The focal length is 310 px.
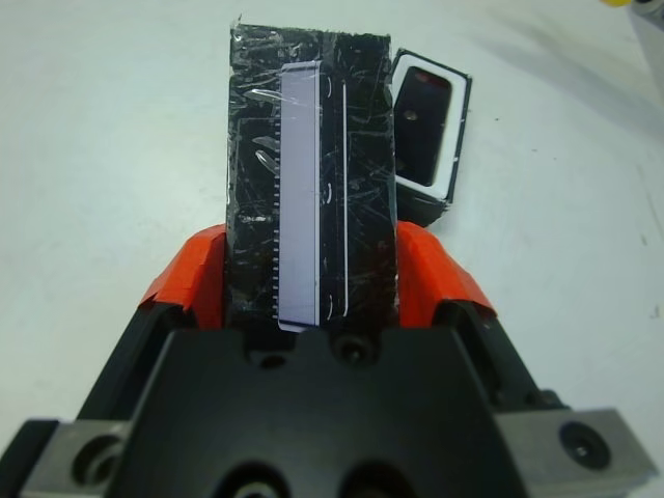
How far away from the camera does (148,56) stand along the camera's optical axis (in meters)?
0.173

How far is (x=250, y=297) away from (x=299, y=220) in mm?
30

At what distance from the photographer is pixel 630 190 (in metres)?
0.205

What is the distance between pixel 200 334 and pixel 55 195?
0.384ft

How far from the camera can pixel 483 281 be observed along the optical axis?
14.9 centimetres

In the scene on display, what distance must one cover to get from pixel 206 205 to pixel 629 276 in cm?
22.8

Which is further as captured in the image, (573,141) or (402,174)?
(573,141)

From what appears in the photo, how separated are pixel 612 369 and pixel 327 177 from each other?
0.159 m

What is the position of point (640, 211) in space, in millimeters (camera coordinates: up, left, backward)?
(33, -215, -198)

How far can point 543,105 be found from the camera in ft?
0.752

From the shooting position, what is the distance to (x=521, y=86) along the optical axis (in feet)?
0.768

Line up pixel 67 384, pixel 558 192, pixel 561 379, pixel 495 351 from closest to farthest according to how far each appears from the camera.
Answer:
pixel 495 351 < pixel 67 384 < pixel 561 379 < pixel 558 192

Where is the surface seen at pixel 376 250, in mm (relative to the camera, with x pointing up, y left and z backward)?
(4, -22, -106)

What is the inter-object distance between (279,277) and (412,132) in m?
0.110

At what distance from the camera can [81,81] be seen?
0.513ft

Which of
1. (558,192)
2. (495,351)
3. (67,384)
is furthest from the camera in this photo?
(558,192)

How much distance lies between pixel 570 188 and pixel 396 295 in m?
0.169

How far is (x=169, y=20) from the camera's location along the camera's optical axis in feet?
0.624

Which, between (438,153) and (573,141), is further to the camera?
(573,141)

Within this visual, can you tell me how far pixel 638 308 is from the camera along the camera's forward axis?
16.0 cm

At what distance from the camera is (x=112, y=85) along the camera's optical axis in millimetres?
159

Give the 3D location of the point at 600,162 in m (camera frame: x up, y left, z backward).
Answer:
(0.068, -0.199, -0.212)
